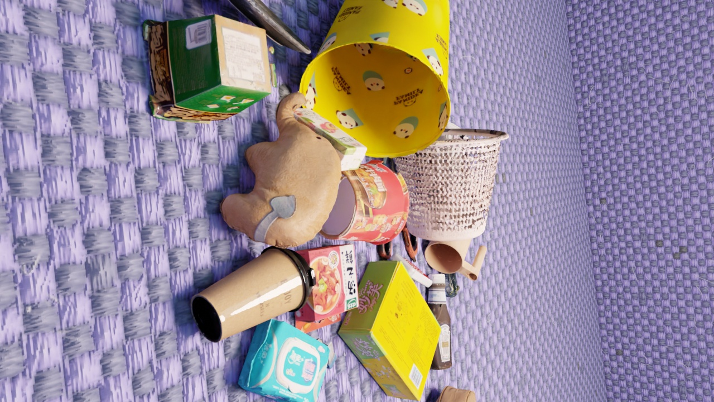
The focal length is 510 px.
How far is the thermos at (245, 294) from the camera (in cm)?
64.0
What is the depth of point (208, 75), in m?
0.549
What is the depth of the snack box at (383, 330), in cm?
91.4
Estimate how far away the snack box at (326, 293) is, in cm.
78.7
